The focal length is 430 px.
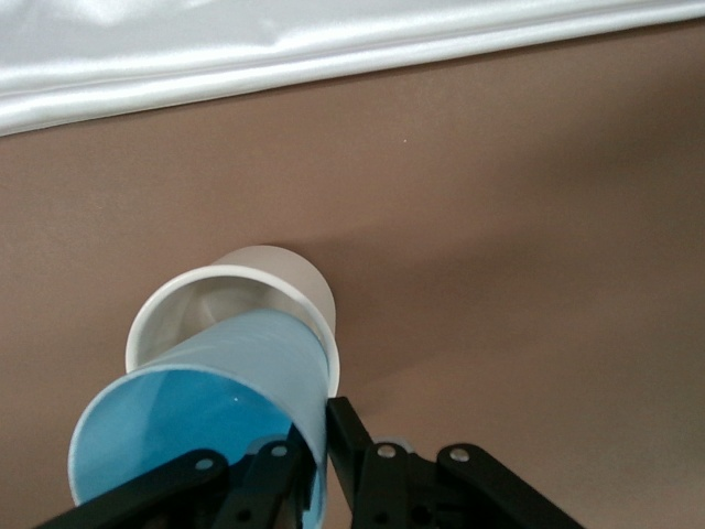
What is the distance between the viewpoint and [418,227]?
0.846ft

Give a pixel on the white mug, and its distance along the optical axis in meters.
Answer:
(226, 303), 0.249 meters

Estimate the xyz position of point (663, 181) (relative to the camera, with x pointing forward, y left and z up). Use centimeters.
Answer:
(25.4, -18.5, 5.3)

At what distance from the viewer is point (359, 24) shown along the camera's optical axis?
0.23m

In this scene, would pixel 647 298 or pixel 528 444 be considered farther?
pixel 528 444

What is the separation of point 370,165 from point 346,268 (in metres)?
0.06

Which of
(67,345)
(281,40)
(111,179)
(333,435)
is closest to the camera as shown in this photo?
(333,435)

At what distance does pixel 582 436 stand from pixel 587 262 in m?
0.12

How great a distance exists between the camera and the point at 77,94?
0.23 meters

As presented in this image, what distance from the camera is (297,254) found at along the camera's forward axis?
260mm

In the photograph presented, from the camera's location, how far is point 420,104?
24.3cm

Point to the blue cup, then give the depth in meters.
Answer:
(209, 414), 0.181 meters

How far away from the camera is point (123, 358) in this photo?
27.3cm

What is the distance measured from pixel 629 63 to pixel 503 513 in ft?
0.84

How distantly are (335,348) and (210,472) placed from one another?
9.4 cm

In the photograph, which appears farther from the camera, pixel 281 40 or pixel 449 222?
pixel 449 222

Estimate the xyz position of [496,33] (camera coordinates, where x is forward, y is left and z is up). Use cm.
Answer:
(22.9, -7.6, 12.7)

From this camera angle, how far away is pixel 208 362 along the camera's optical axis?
12.1 cm

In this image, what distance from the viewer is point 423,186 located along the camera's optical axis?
0.829ft
